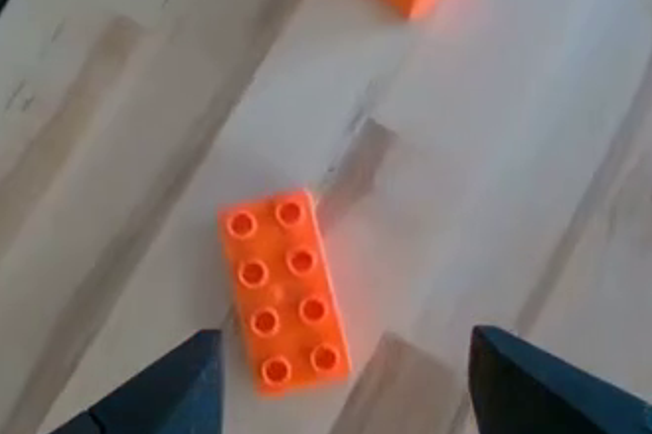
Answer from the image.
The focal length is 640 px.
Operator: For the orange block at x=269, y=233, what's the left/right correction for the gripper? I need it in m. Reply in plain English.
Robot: About 0.019 meters to the left, I think.
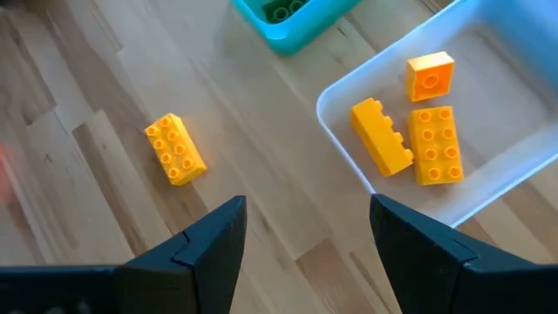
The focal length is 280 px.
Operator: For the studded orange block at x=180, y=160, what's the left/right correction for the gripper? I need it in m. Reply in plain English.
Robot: About 0.109 meters to the left, I think.
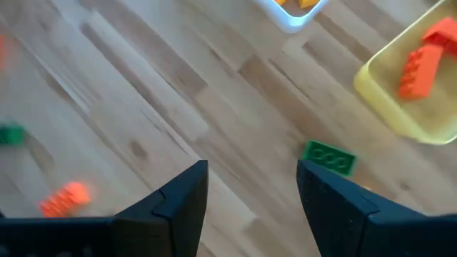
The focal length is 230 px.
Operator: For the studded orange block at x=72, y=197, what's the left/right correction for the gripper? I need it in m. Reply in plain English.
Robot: About 0.262 meters to the left, I think.
